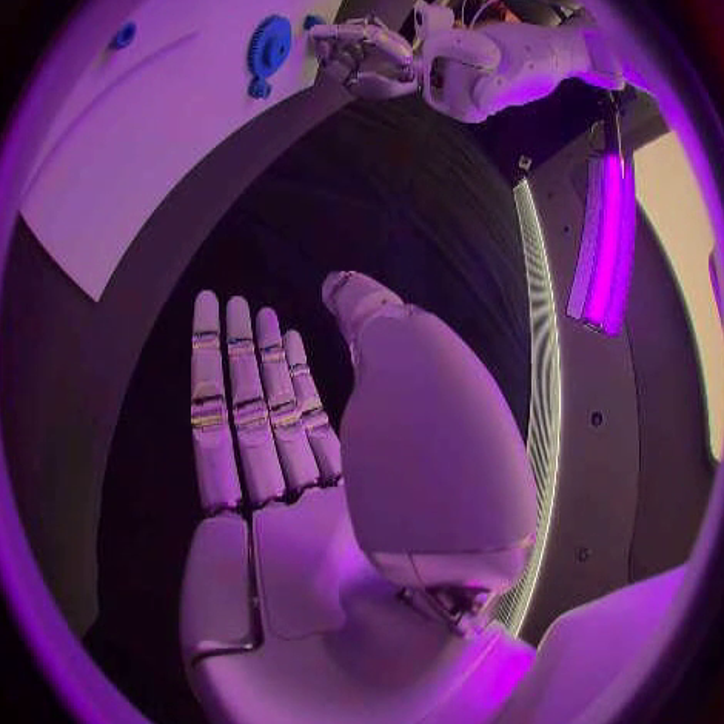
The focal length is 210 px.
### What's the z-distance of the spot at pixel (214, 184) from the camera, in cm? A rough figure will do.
The camera is 19 cm from the spot at pixel (214, 184).

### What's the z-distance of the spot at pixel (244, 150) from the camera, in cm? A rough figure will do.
The camera is 20 cm from the spot at pixel (244, 150).

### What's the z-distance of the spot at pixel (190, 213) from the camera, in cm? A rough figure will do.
The camera is 17 cm from the spot at pixel (190, 213).

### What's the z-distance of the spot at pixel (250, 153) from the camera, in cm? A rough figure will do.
The camera is 22 cm from the spot at pixel (250, 153).

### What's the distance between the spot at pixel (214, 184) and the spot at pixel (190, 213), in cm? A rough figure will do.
Somewhere around 5 cm.

